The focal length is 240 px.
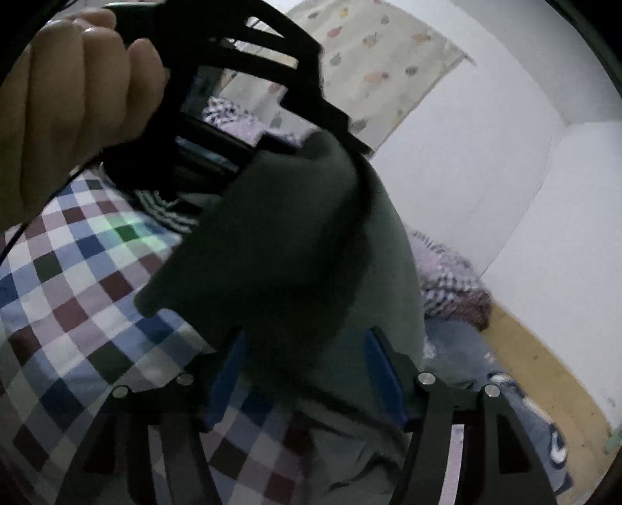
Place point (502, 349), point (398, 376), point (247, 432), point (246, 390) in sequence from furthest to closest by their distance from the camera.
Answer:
point (502, 349) > point (246, 390) > point (247, 432) > point (398, 376)

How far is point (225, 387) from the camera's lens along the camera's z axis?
0.240 ft

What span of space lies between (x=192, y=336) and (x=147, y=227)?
0.496 feet

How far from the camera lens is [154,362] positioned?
0.126m

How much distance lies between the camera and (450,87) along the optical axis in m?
0.997

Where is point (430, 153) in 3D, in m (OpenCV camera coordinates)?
(0.744, -0.696, 1.171)

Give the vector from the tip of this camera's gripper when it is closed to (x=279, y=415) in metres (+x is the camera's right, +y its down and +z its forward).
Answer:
(-0.023, 0.081, 0.038)

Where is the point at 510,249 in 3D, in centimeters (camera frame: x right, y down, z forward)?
(137.1, -13.5, 117.2)

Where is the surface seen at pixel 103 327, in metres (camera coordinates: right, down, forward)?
(-0.136, 0.039, 0.115)

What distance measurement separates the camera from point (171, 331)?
0.154 m

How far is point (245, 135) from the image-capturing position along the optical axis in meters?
0.811

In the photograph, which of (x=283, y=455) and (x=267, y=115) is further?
(x=267, y=115)

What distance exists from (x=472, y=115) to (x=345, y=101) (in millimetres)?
863

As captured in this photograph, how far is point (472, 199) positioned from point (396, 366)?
1.581 metres

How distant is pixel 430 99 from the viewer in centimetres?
105.9

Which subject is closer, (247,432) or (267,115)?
(247,432)

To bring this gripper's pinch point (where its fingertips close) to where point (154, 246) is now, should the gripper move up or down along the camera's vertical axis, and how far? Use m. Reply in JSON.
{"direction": "up", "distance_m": 0.060}

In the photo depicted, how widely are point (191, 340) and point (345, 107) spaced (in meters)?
1.459

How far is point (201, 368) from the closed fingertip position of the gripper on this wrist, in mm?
68

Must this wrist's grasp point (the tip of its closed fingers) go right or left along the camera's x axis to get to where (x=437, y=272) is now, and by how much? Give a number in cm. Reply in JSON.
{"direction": "right", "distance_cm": 54.4}

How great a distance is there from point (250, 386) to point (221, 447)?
0.059 meters

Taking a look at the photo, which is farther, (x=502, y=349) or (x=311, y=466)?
(x=502, y=349)

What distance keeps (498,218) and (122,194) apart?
71.47 inches

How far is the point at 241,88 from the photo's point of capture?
1.186 metres

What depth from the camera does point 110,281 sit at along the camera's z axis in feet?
0.471

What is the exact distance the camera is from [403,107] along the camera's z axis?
1113 mm

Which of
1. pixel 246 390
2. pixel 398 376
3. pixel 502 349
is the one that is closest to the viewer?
pixel 398 376
